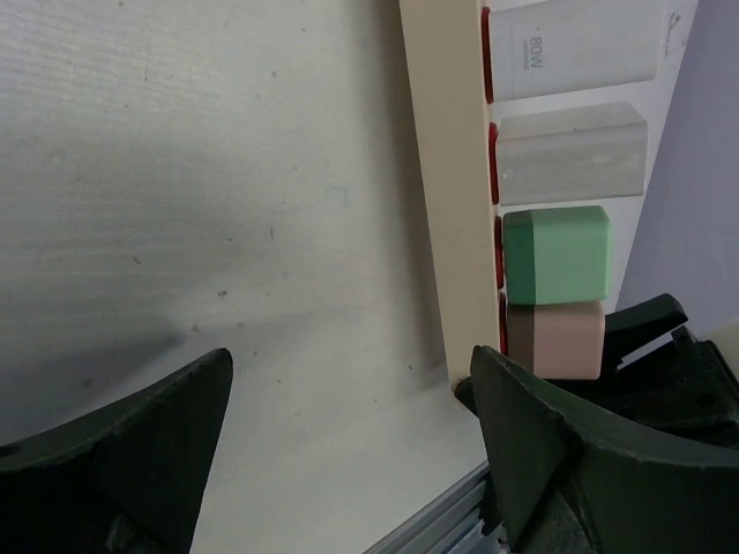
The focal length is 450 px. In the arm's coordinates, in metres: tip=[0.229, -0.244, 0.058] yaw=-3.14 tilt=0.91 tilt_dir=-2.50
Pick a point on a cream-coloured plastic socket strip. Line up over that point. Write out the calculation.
Cream-coloured plastic socket strip: pixel (442, 31)
Spot straight below the gripper: (267, 312)
Gap right in the image ≈ 0.058 m
Gap up in the image ≈ 0.103 m
Image right, in the arm's axes = (cos(yaw), sin(yaw)) = (cos(-3.14), sin(-3.14)) = (-1.000, -0.002)
Image up, in the arm's axes = (-sin(yaw), cos(yaw)) = (0.002, -1.000)
Move = gap right · image right + gap up · image up = 0.058 · (-1.000, -0.002) + 0.103 · (0.002, -1.000) = (-0.058, -0.103) m
Target = tip + move = (0.229, -0.244) + (-0.058, -0.103) = (0.171, -0.347) m
Distance to move = √((-0.058)² + (-0.103)²) = 0.118 m
Lined up already (within 0.02 m)? 0.118 ≥ 0.02, so no
